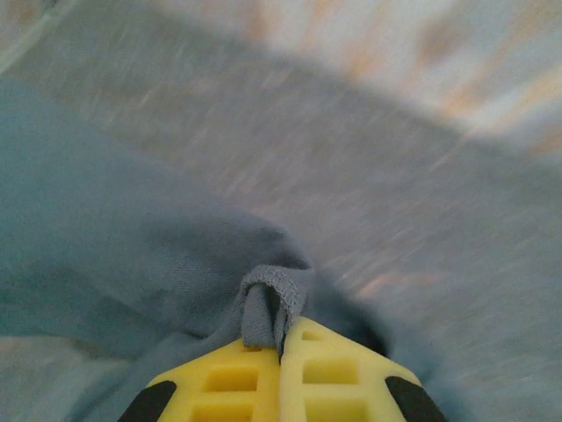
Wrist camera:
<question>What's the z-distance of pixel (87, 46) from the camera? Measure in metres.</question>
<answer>~0.414 m</answer>
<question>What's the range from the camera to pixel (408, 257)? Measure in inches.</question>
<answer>~14.7 in</answer>
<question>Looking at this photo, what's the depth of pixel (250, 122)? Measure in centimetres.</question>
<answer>~41.2 cm</answer>
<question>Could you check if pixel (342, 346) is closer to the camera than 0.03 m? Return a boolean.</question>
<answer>false</answer>
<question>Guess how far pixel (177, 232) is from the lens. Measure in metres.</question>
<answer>~0.242 m</answer>
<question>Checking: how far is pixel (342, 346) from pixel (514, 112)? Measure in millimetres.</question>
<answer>~499 mm</answer>
